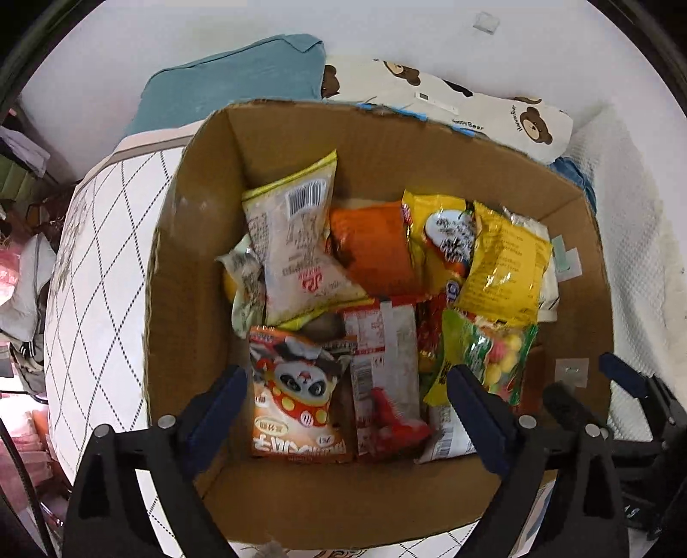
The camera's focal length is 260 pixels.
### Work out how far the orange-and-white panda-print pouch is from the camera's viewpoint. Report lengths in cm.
16.7 cm

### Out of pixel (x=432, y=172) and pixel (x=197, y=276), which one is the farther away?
pixel (x=432, y=172)

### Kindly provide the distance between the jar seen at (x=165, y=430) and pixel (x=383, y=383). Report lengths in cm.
not in frame

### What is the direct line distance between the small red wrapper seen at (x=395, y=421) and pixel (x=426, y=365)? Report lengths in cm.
5.0 cm

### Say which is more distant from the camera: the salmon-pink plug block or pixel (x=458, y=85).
no salmon-pink plug block in this image

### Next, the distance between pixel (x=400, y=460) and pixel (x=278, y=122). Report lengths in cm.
26.9 cm

